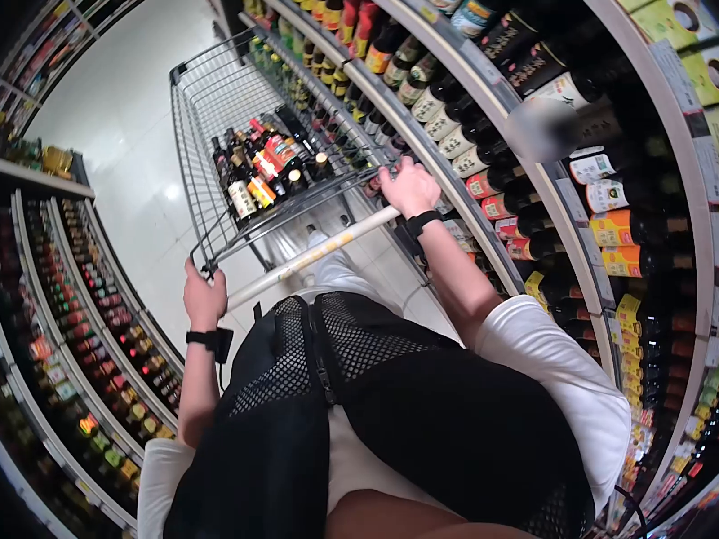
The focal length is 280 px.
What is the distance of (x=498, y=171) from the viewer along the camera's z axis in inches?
22.60

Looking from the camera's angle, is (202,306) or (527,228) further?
(527,228)

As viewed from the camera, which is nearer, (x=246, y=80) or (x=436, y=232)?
(x=436, y=232)

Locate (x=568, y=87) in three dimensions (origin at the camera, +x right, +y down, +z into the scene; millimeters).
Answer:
(310, -273, 253)

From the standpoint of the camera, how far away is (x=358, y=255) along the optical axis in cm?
150.8

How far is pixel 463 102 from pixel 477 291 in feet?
1.364

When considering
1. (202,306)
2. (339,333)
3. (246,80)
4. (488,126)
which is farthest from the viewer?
(246,80)

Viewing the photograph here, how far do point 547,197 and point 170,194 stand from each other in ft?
5.912

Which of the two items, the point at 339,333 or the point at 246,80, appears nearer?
the point at 339,333

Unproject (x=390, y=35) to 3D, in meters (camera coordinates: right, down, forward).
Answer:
(0.070, -0.579, 0.495)

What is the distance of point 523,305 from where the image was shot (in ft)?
0.938

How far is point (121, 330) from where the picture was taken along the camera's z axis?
1.083 metres

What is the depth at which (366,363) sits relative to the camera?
240mm

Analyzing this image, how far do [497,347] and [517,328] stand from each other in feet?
0.104

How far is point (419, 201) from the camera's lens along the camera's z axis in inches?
19.19

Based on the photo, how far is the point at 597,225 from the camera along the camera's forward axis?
0.374 metres

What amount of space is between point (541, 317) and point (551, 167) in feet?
1.049

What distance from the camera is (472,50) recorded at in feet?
1.105

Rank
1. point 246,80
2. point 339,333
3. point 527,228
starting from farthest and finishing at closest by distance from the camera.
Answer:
point 246,80 → point 527,228 → point 339,333

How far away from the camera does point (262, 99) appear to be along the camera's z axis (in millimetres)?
923

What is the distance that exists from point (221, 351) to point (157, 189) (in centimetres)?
145.5

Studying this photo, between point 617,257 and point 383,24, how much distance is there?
2.409ft

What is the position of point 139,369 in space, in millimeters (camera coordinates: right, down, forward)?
(-1140, 517, 1018)
